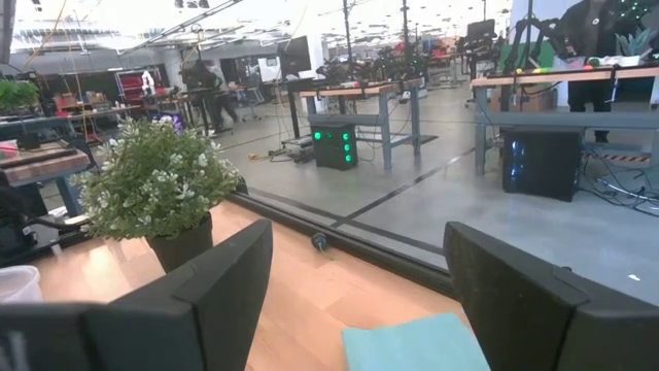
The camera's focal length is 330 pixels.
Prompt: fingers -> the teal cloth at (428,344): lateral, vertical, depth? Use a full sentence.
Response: Move the gripper 0.08 m right, 0.18 m down and 0.13 m forward.

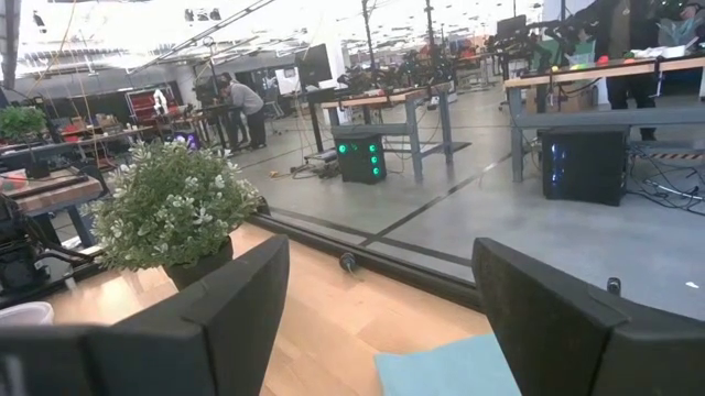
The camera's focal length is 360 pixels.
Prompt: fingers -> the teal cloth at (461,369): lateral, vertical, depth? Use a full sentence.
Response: Move the gripper 0.08 m right, 0.18 m down and 0.13 m forward.

